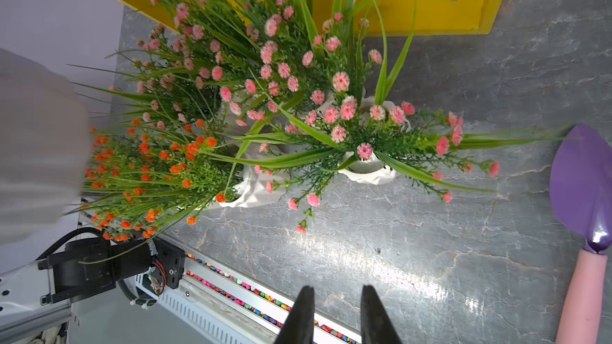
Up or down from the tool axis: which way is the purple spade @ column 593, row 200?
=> Down.
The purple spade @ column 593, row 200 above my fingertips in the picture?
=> Yes.
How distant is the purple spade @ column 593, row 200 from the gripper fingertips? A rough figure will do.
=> About 26 cm.
